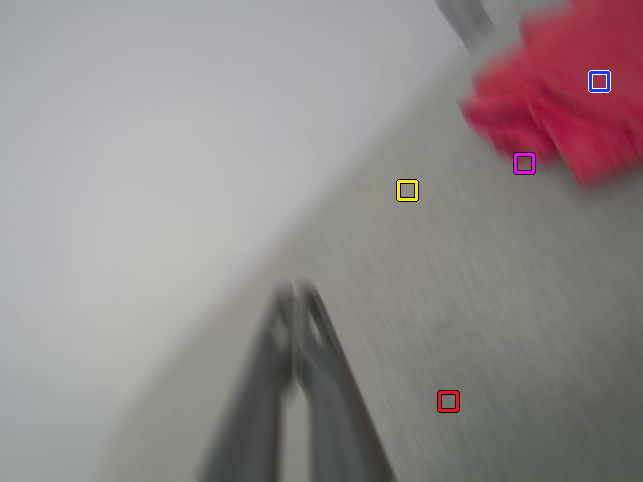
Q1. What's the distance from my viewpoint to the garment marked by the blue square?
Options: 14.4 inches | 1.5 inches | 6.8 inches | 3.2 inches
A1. 6.8 inches

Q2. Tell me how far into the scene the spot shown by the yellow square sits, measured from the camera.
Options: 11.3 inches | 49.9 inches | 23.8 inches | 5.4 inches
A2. 11.3 inches

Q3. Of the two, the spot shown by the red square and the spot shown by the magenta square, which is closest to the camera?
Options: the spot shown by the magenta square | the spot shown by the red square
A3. the spot shown by the red square

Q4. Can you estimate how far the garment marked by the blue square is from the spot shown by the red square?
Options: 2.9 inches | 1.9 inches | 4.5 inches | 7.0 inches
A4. 7.0 inches

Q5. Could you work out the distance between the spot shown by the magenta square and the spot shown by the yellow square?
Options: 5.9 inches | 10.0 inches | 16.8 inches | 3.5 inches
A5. 3.5 inches

